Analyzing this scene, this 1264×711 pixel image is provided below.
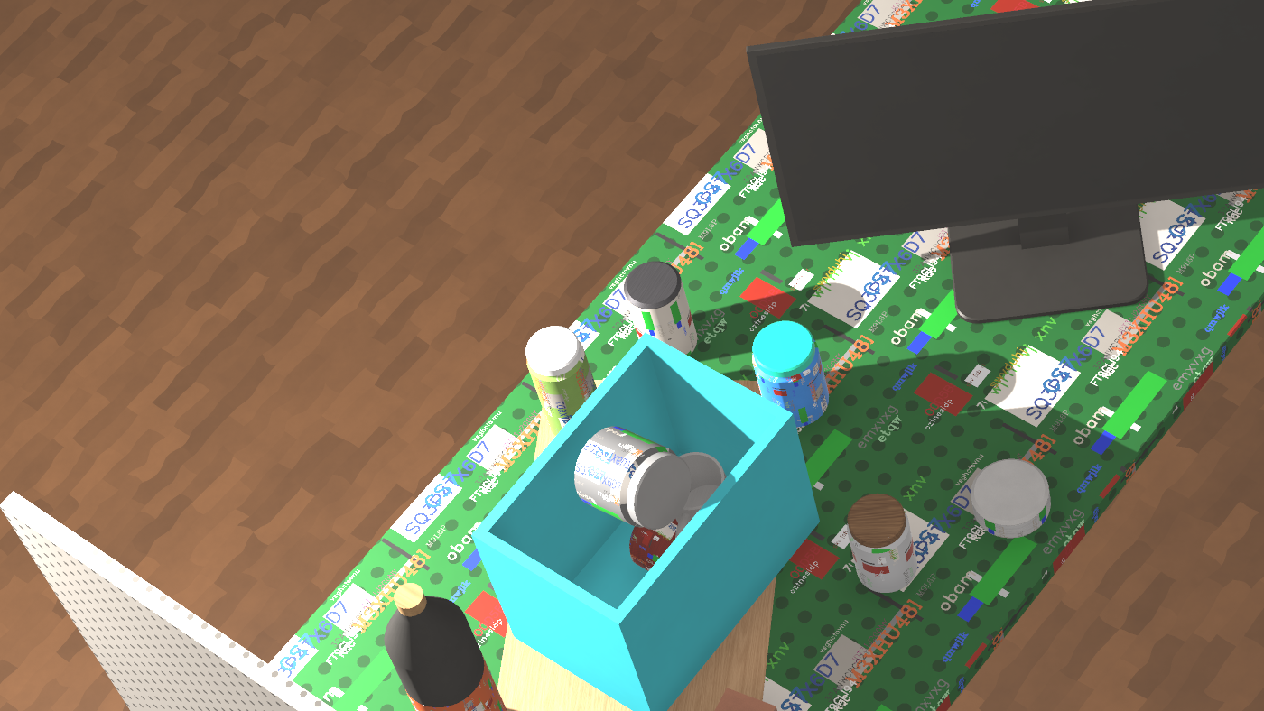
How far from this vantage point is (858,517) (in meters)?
3.47

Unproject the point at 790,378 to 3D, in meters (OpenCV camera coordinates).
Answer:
(0.175, 0.025, 3.595)

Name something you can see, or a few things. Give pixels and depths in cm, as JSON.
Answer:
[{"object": "jar", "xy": [632, 478], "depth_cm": 337.3}]

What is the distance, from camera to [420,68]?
5.32m

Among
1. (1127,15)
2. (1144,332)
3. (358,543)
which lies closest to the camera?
(1127,15)

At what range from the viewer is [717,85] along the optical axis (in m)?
5.19

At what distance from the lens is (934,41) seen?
3425mm

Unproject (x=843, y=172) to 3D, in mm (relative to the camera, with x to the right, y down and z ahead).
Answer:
(234, -202, 3606)

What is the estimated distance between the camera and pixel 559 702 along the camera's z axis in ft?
11.59

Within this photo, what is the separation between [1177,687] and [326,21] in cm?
187.6

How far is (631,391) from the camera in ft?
11.56

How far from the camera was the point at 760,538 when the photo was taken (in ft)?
11.47

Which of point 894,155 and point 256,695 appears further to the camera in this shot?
point 894,155

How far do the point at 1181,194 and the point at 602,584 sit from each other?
0.78 m

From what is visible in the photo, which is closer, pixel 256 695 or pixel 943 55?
pixel 256 695

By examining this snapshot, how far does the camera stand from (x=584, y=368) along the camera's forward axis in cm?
362.7

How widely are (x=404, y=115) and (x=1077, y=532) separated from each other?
79.29 inches

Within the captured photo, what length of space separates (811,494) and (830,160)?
1.209 feet
